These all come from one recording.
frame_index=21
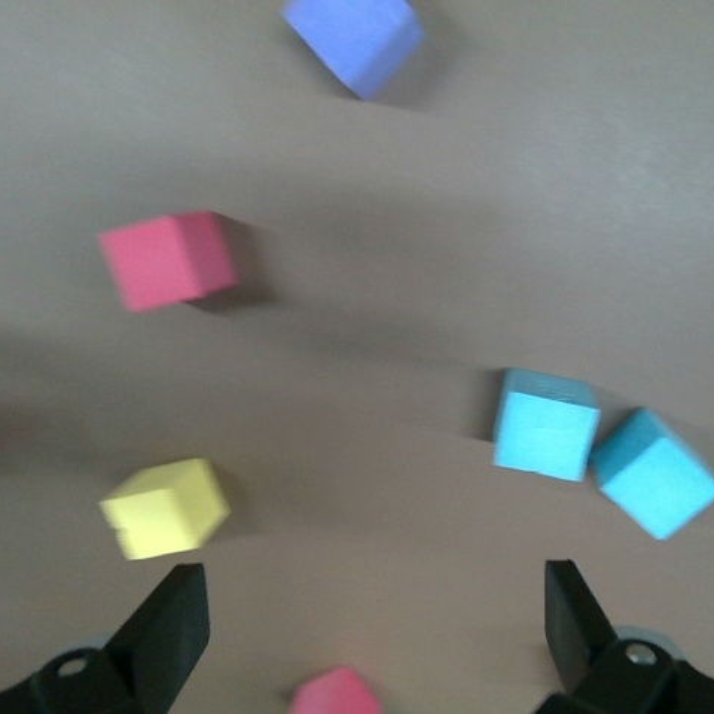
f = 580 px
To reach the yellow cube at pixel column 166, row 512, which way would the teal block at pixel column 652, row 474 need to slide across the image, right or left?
Left
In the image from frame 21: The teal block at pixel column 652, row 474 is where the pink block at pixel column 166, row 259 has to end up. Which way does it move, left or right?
Right
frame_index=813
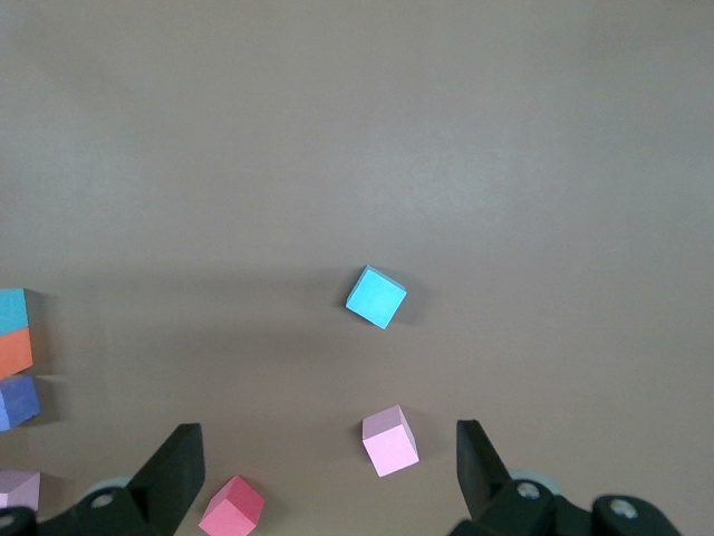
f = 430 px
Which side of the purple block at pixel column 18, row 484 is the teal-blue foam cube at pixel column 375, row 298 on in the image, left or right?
Right
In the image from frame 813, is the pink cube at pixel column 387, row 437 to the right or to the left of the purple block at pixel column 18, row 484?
Right
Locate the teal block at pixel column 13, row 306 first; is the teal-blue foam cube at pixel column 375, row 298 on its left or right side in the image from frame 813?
Right
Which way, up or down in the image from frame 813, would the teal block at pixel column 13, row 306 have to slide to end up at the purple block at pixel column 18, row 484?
Down
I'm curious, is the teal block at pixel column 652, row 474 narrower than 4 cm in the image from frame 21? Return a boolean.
False
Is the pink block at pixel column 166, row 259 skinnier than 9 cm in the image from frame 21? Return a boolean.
True
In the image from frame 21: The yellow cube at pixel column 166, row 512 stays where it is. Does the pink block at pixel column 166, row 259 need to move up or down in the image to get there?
Down
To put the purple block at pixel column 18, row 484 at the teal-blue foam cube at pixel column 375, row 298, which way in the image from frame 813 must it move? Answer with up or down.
Up
